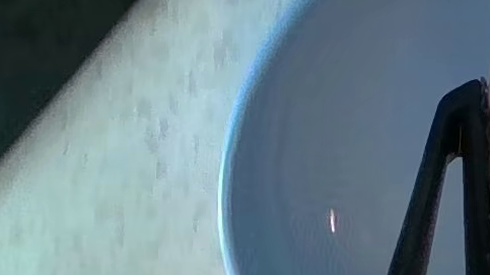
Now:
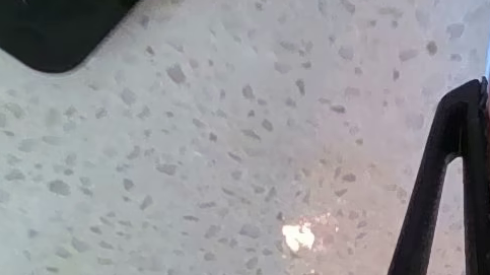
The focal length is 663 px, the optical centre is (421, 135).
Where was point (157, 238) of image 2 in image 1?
out of view
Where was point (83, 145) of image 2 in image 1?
out of view
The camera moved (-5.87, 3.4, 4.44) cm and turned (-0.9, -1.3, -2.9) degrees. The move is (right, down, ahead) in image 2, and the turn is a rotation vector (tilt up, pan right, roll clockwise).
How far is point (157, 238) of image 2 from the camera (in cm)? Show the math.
In image 1: out of view, so can't triangulate
Depth by eye ≈ 17.2 cm
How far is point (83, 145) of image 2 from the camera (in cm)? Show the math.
In image 1: out of view, so can't triangulate
Depth by eye ≈ 15.5 cm
